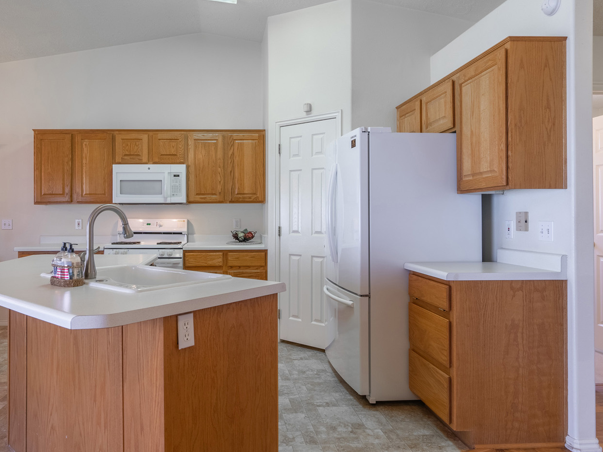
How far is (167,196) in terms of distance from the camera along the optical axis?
173 inches

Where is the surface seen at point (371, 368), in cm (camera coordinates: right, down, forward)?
(41, 88, 286)

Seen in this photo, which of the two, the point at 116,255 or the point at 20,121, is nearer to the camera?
the point at 116,255

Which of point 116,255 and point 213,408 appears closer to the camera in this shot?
point 213,408

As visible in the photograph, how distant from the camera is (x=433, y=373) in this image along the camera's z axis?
2.57m

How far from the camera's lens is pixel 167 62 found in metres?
4.75

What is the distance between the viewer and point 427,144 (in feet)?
9.50

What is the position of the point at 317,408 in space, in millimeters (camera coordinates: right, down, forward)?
(80, 1106, 2780)

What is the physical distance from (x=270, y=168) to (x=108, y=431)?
3.17 meters

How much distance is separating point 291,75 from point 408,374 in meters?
2.73

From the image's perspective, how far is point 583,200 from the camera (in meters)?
2.42

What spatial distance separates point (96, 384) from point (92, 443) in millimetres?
238

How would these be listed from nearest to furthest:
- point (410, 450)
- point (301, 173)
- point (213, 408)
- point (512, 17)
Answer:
point (213, 408), point (410, 450), point (512, 17), point (301, 173)

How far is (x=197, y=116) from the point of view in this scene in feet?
15.7

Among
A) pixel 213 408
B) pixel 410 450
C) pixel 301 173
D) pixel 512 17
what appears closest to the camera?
pixel 213 408

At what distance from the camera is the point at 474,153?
106 inches

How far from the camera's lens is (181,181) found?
4.43m

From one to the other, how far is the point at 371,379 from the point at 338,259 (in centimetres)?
79

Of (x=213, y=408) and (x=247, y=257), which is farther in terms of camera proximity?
(x=247, y=257)

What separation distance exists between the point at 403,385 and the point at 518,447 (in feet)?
2.16

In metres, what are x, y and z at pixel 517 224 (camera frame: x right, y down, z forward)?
(1.24, -0.01, 2.84)

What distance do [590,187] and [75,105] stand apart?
461 cm

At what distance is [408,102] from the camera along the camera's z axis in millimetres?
3630
